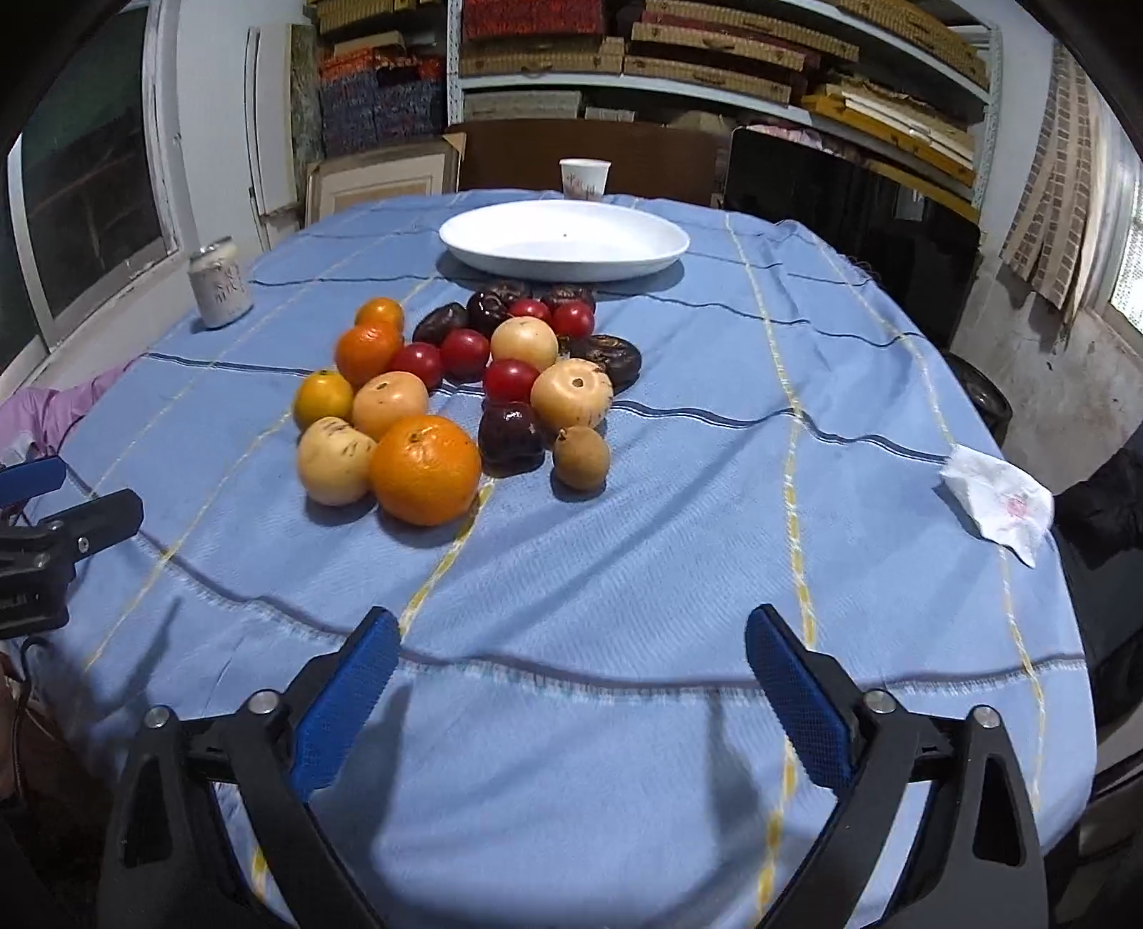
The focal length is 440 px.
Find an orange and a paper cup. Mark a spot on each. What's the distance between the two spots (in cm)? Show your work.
Orange: pixel (426, 462), depth ≈ 16.2 cm
Paper cup: pixel (585, 176), depth ≈ 50.2 cm
Difference in the image plane ≈ 42.9 cm
Depth difference = 50.2 - 16.2 = 34.0 cm
Straight-line distance = sqrt(difference in the image plane^2 + depth difference^2) = sqrt(42.9^2 + 34.0^2) = 54.7 cm
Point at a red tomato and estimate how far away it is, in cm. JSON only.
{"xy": [418, 359], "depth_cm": 23.5}
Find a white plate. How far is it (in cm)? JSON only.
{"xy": [533, 240], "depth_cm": 43.8}
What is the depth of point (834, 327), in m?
0.341
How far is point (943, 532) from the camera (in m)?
0.183
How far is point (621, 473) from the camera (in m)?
0.208
